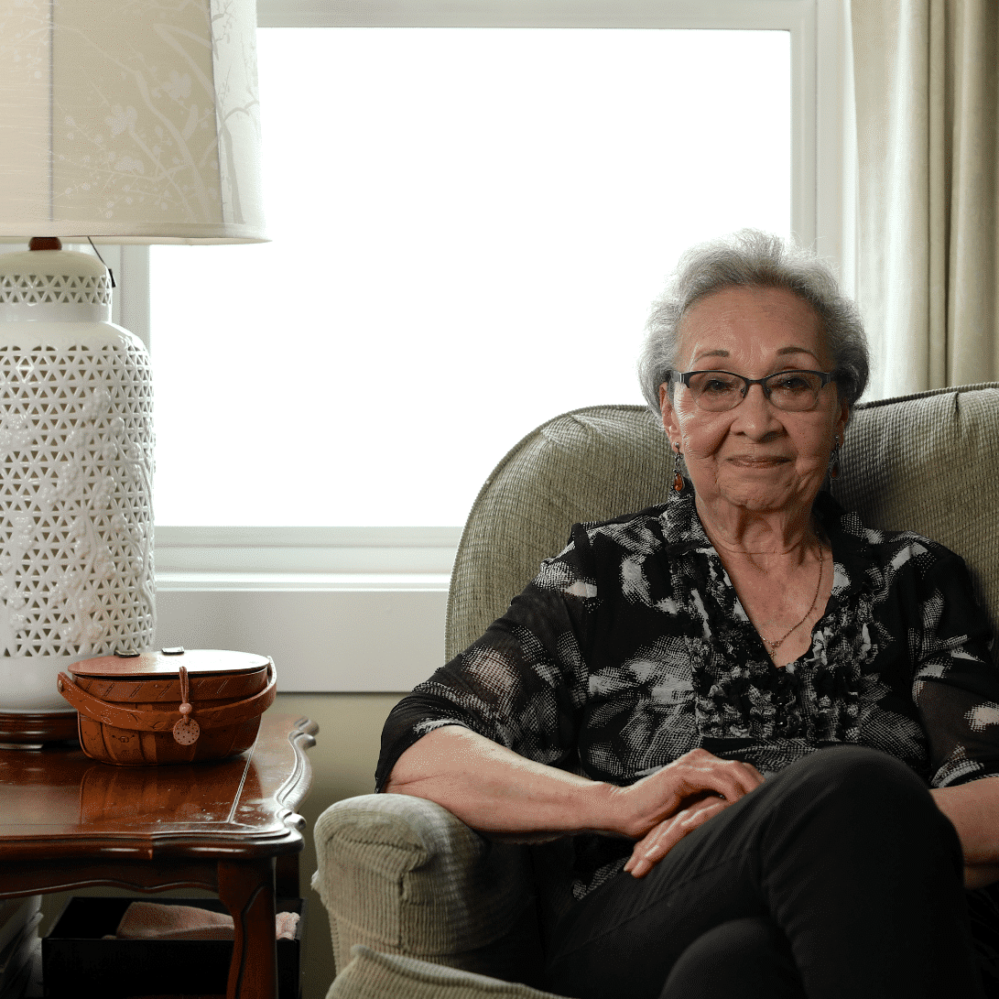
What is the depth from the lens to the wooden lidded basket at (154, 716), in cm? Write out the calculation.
Edge pixels: (57, 689), (276, 677)
Actual span across the line of sight ~ 26.4 cm
Span in the image = sqrt((276 - 57)**2 + (689 - 677)**2) = 219 px
Focal length ~ 1310 px
Distance = focal length * actual span / span in the image = 1310 * 26.4 / 219 = 157.9 cm
